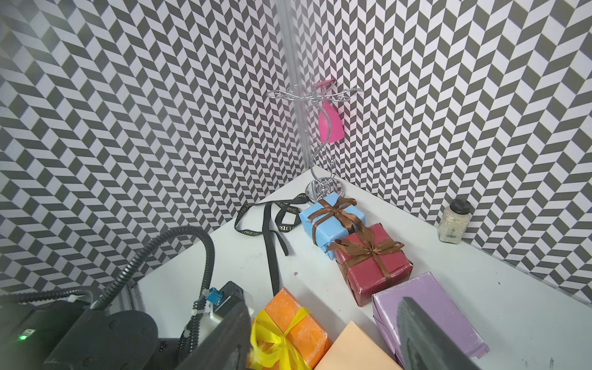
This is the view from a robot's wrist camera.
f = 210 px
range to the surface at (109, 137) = 47cm
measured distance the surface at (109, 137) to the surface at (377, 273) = 66cm
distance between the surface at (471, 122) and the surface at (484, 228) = 25cm
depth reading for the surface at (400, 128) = 56cm
